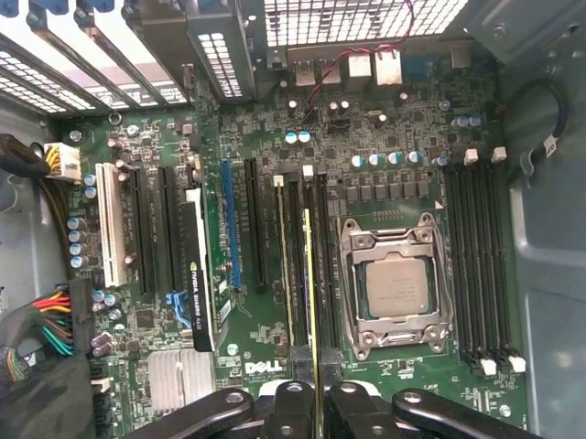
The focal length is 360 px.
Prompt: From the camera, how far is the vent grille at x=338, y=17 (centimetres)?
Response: 20.0

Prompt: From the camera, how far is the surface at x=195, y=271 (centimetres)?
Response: 19.3

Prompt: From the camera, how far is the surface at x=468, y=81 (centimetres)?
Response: 26.6

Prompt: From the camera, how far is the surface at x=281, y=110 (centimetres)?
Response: 26.4

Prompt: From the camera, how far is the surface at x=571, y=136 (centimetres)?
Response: 20.9

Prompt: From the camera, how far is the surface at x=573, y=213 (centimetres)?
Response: 21.3

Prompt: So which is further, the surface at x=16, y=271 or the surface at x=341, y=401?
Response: surface at x=16, y=271

